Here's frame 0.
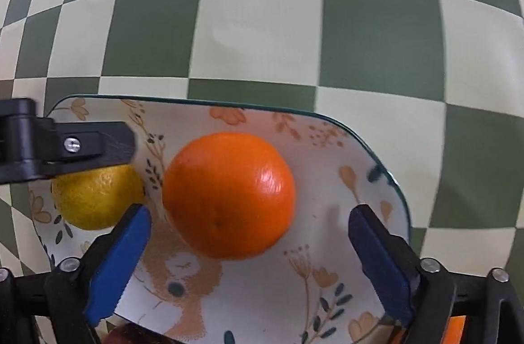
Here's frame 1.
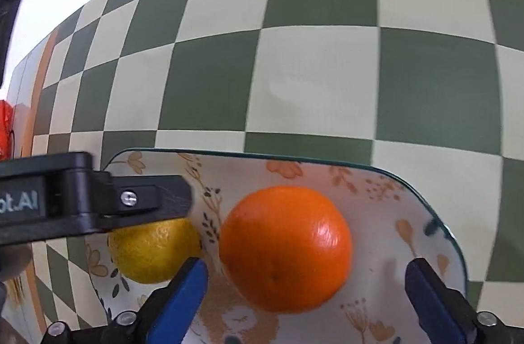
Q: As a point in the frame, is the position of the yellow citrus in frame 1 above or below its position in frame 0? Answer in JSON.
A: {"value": "below"}
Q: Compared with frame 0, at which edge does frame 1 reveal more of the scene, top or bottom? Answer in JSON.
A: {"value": "top"}
